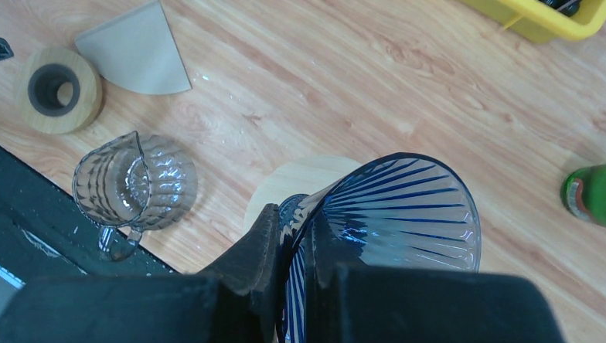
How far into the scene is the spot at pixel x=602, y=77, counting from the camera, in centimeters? The distance from the camera to the spot at pixel x=602, y=77 is 38.4 cm.
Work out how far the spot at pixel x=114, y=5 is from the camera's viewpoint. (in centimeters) The depth of the spot at pixel x=114, y=5 is 38.9 cm.
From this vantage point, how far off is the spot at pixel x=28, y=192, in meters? The spot at pixel x=28, y=192 is at a depth of 0.392 m.
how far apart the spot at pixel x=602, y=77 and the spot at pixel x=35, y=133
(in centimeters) The distance separating the spot at pixel x=602, y=77 and the spot at pixel x=35, y=133 is roughly 67.0 cm.
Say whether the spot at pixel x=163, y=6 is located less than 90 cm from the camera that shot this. Yes
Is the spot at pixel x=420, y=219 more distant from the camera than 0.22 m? No
